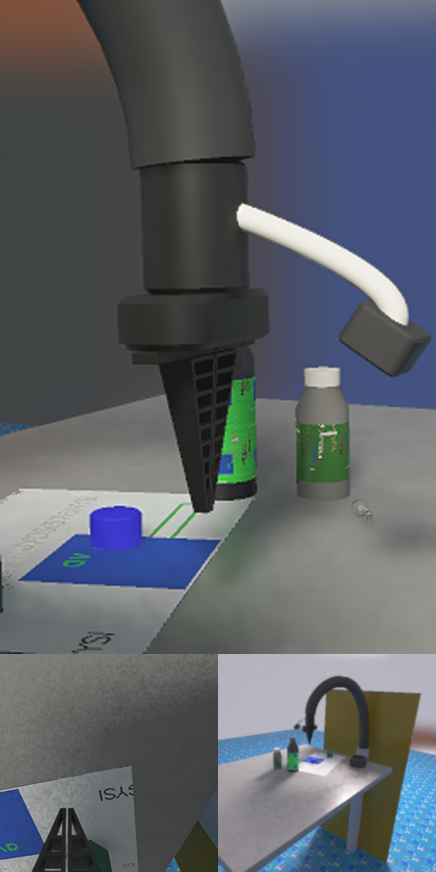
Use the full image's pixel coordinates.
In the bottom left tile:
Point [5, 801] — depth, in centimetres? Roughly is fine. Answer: 19 cm
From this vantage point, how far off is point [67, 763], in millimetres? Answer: 182 mm
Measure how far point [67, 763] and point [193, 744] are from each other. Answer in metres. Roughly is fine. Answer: 0.11 m
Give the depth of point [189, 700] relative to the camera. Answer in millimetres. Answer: 171 mm
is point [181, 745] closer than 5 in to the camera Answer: no
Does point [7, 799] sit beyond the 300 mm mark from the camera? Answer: no
